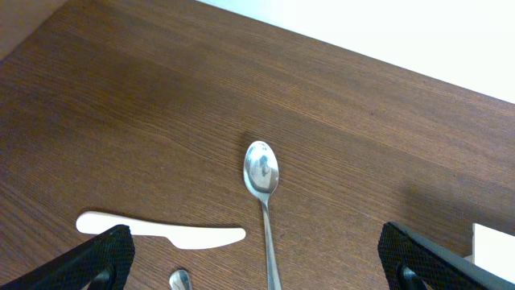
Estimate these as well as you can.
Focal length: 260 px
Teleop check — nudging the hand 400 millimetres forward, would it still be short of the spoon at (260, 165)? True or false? False.
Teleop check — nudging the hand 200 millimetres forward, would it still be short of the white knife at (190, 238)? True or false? False.
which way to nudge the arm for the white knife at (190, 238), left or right Hmm, left.
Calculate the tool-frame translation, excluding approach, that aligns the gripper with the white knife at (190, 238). It's 72 millimetres to the left and 137 millimetres down in the gripper's frame.
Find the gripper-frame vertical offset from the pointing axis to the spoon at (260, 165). The up/down offset of the spoon at (260, 165) from the tool axis, in the gripper's own frame, is 78 millimetres down.
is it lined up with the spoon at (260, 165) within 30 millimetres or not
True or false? False.
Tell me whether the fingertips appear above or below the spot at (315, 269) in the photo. In the photo, the fingertips are above the spot at (315, 269).
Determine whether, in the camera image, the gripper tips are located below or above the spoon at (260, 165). In the camera image, the gripper tips are below the spoon at (260, 165).
